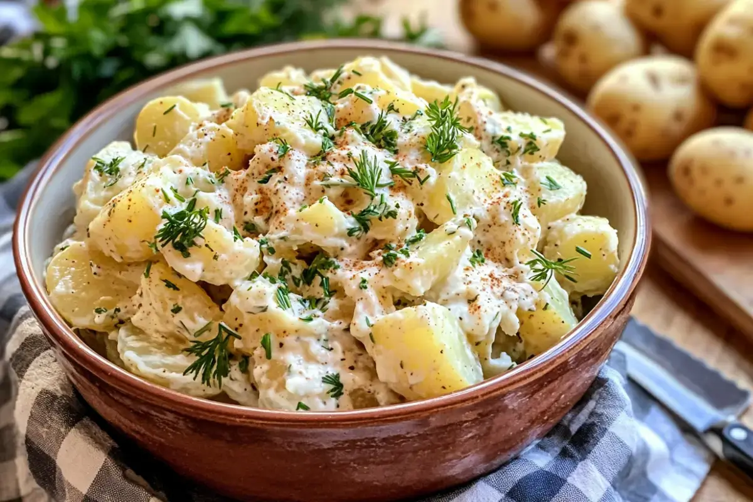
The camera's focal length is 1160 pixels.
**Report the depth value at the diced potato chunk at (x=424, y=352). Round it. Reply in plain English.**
Relative to the camera, the diced potato chunk at (x=424, y=352) sits at a depth of 36 centimeters.

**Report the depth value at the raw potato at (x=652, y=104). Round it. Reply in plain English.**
Relative to the camera, the raw potato at (x=652, y=104) sits at a depth of 60 centimeters.

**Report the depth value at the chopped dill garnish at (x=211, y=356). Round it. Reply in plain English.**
Relative to the camera, the chopped dill garnish at (x=211, y=356) sits at a depth of 38 centimeters.

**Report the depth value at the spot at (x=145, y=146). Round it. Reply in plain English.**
Relative to the camera, the spot at (x=145, y=146) sits at a depth of 45 centimeters.

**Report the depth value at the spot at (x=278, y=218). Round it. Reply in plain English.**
Relative to the camera, the spot at (x=278, y=218) sits at a depth of 39 centimeters.

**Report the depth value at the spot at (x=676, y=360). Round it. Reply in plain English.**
Relative to the camera, the spot at (x=676, y=360) sits at a depth of 50 centimeters.

